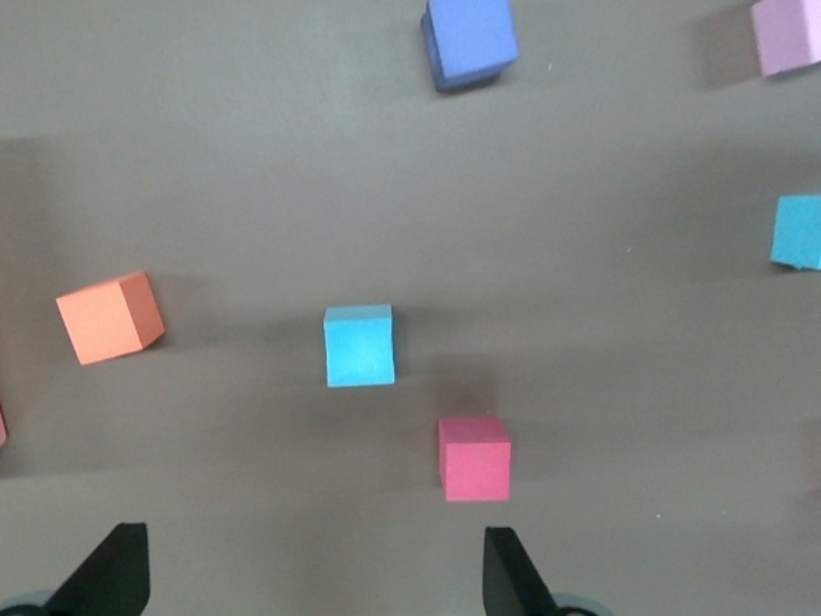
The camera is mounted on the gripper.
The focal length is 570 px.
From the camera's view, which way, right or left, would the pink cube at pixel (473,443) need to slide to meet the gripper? left
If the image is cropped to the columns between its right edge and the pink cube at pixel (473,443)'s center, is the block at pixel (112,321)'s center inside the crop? no
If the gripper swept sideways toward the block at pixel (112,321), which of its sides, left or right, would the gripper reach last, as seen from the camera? left
